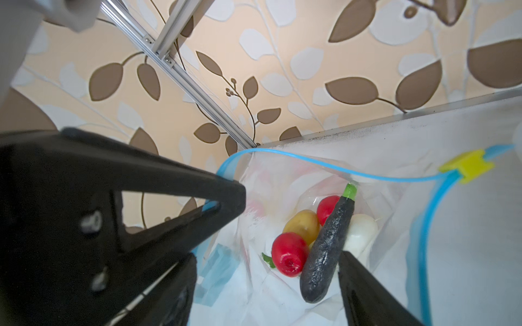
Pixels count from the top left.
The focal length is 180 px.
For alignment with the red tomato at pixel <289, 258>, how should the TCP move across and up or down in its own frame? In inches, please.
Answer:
1.4 in to the right, 6.7 in down
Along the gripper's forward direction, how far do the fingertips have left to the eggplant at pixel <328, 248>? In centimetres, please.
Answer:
approx. 10.6 cm
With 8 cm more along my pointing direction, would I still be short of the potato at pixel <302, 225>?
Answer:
yes
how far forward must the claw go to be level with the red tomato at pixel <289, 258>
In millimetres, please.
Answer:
approx. 125 mm
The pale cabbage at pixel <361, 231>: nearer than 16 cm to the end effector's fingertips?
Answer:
no
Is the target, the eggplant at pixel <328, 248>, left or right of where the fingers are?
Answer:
right
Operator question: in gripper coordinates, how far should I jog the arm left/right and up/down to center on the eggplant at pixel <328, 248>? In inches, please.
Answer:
3.3 in to the right, 4.9 in down
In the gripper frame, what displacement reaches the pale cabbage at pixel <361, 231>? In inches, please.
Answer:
5.5 in to the right, 4.9 in down, 5.2 in forward
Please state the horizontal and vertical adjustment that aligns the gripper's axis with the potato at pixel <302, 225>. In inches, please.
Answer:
2.6 in to the right, 6.5 in down
